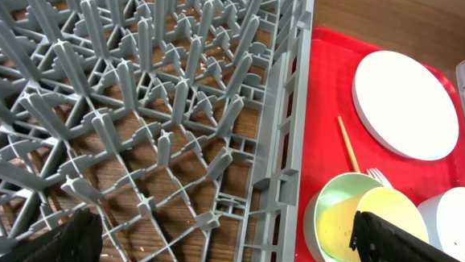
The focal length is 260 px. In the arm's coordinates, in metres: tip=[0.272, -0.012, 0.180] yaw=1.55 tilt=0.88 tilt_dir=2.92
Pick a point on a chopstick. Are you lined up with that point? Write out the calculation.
Chopstick: pixel (342, 125)
Going straight down, the gripper lands at: (184, 237)
Gap right in the image ≈ 0.208 m
Gap up in the image ≈ 0.147 m
Image right, in the arm's axes = (cos(yaw), sin(yaw)) = (cos(1.55), sin(1.55)) = (0.021, 1.000)
Image up, in the arm's axes = (-sin(yaw), cos(yaw)) = (-1.000, 0.021)
Move = gap right × image right + gap up × image up = 0.208 × (0.021, 1.000) + 0.147 × (-1.000, 0.021) = (-0.143, 0.211) m
Target = tip + move = (0.272, -0.012) + (-0.143, 0.211) = (0.129, 0.199) m
Length of the move = √((-0.143)² + 0.211²) = 0.255 m
Lined up (within 0.02 m)? 0.255 ≥ 0.02, so no
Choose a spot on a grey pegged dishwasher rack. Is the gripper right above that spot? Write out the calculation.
Grey pegged dishwasher rack: pixel (39, 49)
Going straight down, the gripper lands at: (184, 237)
Gap right in the image ≈ -0.173 m
Gap up in the image ≈ 0.188 m
Image right, in the arm's axes = (cos(yaw), sin(yaw)) = (cos(1.55), sin(1.55)) = (0.021, 1.000)
Image up, in the arm's axes = (-sin(yaw), cos(yaw)) = (-1.000, 0.021)
Move = gap right × image right + gap up × image up = -0.173 × (0.021, 1.000) + 0.188 × (-1.000, 0.021) = (-0.192, -0.169) m
Target = tip + move = (0.272, -0.012) + (-0.192, -0.169) = (0.080, -0.181) m
Length of the move = √((-0.192)² + (-0.169)²) = 0.256 m
Lined up (within 0.02 m)? 0.256 ≥ 0.02, so no
